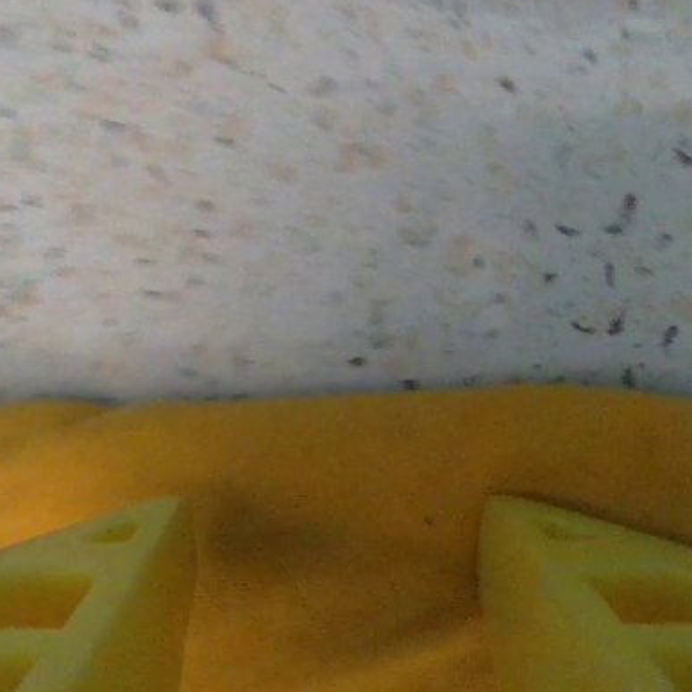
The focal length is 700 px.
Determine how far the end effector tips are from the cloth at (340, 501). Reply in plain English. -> Straight-line range from the fingertips to the cloth at (340, 501): 0.6 centimeters.
